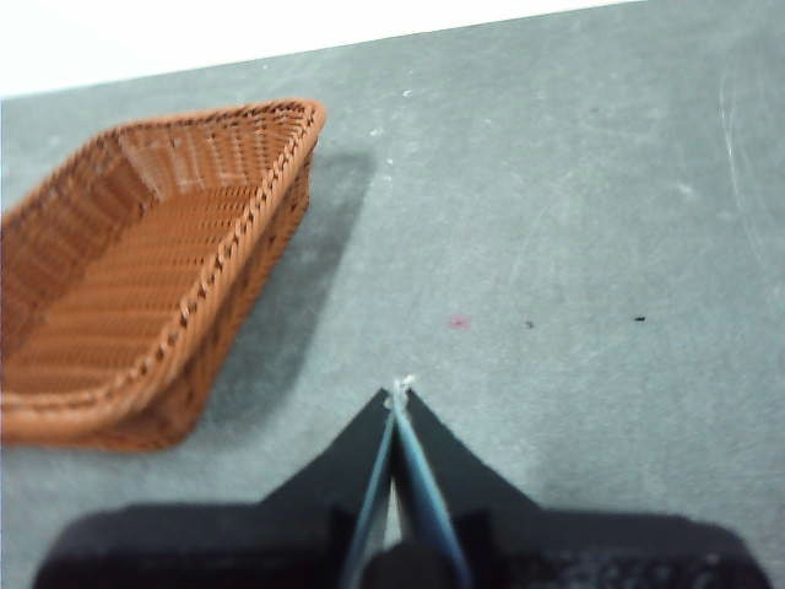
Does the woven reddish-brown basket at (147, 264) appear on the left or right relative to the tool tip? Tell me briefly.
Left, no doubt.
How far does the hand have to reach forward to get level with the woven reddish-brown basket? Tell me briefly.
Around 25.8 centimetres forward.
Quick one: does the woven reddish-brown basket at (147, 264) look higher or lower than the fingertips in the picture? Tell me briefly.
In the picture, the woven reddish-brown basket at (147, 264) appears higher than the fingertips.
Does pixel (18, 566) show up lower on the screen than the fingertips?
Yes.
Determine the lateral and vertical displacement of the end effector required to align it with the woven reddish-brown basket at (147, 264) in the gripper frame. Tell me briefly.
The gripper should go 17.9 centimetres left and 5.1 centimetres down.
